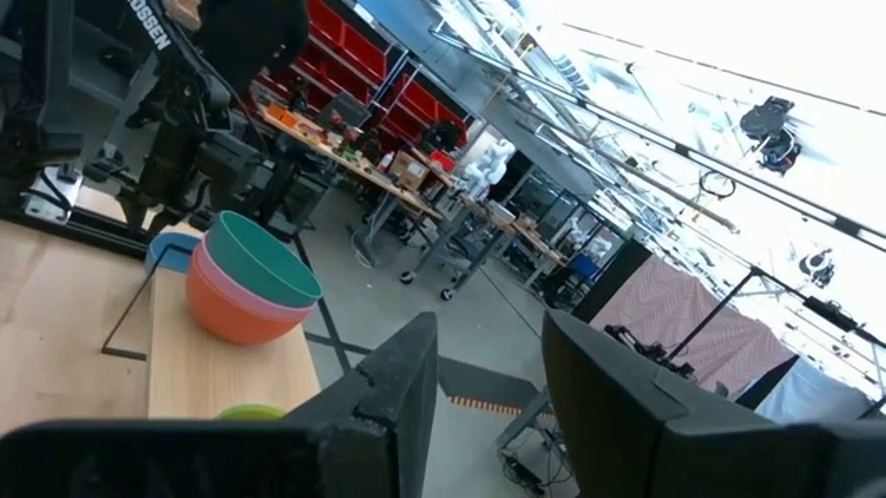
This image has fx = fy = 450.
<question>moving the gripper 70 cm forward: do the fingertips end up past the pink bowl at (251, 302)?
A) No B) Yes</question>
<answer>B</answer>
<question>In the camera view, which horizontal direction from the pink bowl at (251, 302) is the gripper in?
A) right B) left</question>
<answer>A</answer>
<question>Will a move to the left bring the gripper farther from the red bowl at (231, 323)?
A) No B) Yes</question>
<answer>A</answer>
